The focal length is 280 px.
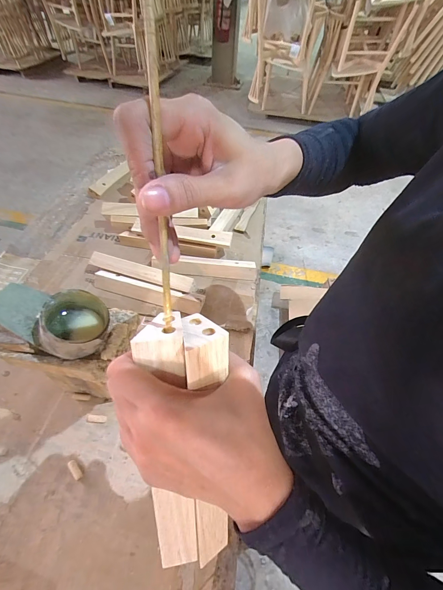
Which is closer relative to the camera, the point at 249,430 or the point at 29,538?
the point at 249,430

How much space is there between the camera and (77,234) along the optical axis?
746 mm

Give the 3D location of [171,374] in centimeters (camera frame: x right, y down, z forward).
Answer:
(-3.5, 5.5, 20.0)

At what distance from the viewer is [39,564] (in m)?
0.377

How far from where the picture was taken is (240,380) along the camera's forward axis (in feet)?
0.668

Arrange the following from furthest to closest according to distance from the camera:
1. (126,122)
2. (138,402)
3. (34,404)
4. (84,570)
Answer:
(34,404)
(84,570)
(138,402)
(126,122)

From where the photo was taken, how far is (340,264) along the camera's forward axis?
1.794m

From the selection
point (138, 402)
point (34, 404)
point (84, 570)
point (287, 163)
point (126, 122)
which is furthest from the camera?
point (34, 404)

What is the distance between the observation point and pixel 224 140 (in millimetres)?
173

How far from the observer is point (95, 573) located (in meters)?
0.375

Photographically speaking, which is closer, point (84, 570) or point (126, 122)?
point (126, 122)

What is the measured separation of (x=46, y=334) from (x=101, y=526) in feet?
0.927

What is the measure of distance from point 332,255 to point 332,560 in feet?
6.104

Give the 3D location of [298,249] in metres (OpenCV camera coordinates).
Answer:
(0.506, -0.303, 1.854)

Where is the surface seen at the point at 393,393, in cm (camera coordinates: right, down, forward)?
(10.6, 6.1, 17.8)

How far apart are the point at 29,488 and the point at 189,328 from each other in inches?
16.78

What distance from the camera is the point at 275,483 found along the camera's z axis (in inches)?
7.11

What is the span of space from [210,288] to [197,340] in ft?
1.544

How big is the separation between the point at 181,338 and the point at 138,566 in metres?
0.383

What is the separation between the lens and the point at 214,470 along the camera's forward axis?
7.06 inches

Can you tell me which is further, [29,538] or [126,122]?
[29,538]

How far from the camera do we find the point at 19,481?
42.8cm

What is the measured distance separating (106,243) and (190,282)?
0.280 metres
